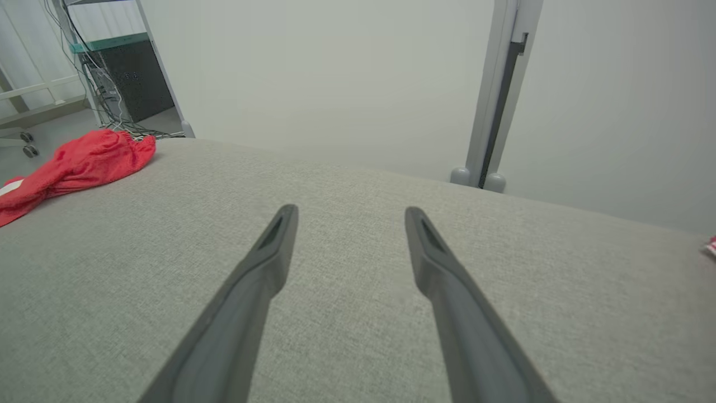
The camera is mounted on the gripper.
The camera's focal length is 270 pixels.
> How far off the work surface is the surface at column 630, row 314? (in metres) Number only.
0.000
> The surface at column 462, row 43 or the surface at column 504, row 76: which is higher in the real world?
surface at column 462, row 43
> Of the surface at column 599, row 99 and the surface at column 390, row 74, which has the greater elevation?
surface at column 390, row 74
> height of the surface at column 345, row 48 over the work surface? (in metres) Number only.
0.115
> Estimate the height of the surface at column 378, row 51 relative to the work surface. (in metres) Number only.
0.110
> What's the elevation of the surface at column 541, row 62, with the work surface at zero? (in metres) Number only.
0.097
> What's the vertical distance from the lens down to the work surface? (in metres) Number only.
0.167
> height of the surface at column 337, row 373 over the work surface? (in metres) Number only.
0.000
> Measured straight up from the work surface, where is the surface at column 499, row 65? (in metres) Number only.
0.089
